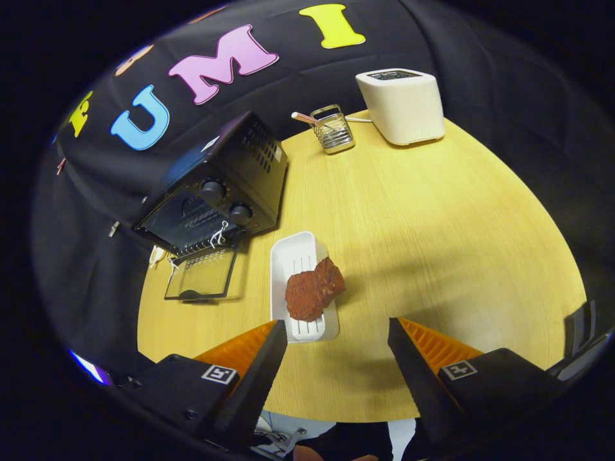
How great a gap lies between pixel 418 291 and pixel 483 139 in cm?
79.2

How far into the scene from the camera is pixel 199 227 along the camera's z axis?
525mm

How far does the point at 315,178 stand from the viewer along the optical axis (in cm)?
42.5

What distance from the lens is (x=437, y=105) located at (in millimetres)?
255

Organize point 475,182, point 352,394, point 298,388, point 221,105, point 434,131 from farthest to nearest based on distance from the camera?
1. point 221,105
2. point 434,131
3. point 475,182
4. point 298,388
5. point 352,394

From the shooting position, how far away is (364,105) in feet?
2.005

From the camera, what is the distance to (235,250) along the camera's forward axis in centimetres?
36.2

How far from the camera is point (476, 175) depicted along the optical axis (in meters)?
0.252

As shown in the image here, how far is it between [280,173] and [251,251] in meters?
0.196

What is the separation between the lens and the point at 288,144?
22.97 inches

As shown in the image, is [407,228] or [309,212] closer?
[407,228]

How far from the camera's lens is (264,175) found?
37.3 centimetres

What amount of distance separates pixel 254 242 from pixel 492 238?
40.4 centimetres

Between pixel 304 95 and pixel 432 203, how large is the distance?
619mm

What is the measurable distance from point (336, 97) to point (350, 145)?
1.175 feet

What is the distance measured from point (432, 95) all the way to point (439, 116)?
0.186 ft

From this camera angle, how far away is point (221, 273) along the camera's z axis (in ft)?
1.319

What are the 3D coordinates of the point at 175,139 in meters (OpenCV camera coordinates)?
(-0.561, -0.431, 0.655)

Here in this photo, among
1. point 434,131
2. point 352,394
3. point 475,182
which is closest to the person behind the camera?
point 352,394

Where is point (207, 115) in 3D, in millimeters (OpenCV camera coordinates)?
(-390, -492, 606)

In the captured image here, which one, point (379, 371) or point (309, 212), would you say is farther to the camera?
point (309, 212)

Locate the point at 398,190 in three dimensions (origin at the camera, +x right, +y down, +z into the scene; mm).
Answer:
(145, -76, 312)

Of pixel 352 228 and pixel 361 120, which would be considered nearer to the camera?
pixel 352 228
